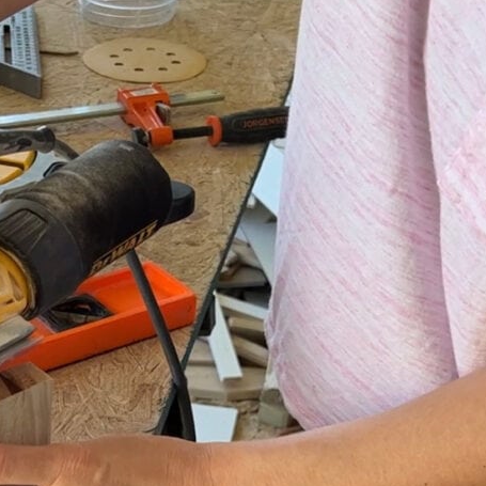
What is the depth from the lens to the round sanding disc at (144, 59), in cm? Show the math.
Edges: (82, 59), (207, 62)
Actual size across the line of sight ≈ 15.7 cm
Size in the image = √((207 - 82)² + (62 - 59)²) = 125 px
Focal length ≈ 1140 px
Distance from the camera = focal length × actual size / size in the image = 1140 × 15.7 / 125 = 143.2 cm
